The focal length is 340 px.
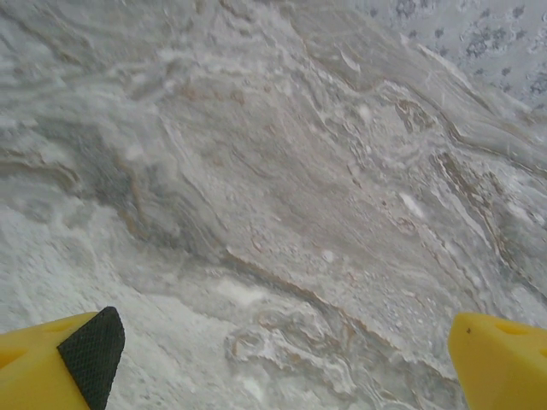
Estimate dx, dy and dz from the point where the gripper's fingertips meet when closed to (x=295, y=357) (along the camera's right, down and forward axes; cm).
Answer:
(1.2, 7.6, 15.1)

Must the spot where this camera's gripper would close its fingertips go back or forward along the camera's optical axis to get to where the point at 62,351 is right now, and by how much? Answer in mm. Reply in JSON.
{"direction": "back", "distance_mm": 22}

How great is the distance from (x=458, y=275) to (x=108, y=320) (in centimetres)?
32.3

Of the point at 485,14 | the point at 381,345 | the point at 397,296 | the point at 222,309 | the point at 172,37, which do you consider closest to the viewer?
the point at 222,309

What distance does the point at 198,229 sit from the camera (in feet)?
0.839

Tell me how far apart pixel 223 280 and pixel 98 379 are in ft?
0.538

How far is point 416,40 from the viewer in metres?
0.456

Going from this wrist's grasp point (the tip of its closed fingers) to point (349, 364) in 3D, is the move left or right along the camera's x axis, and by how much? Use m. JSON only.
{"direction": "right", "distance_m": 0.054}

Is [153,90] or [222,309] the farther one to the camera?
[153,90]

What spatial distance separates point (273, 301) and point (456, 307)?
7.05 inches

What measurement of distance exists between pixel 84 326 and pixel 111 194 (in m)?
0.185

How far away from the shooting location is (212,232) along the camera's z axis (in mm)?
258

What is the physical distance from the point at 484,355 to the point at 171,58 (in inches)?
12.63

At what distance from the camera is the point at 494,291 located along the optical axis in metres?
0.330

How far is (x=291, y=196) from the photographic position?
0.294 meters

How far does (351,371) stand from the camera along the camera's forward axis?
0.831 feet

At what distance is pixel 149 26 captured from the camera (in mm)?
312

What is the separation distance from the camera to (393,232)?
316 millimetres

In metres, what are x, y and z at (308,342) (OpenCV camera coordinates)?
(0.023, 0.103, 0.251)

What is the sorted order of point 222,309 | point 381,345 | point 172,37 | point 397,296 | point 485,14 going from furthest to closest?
point 485,14 > point 172,37 > point 397,296 > point 381,345 > point 222,309

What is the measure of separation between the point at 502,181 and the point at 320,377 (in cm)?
32.5

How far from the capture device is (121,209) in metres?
0.242

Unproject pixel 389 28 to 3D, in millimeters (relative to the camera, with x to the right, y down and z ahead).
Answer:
(148, -235, 441)

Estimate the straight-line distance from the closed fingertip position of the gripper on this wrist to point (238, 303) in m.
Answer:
0.159

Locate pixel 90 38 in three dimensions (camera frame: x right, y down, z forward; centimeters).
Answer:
(-16.2, -14.5, 28.7)

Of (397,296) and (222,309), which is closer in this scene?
(222,309)

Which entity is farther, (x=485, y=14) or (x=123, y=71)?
(x=485, y=14)
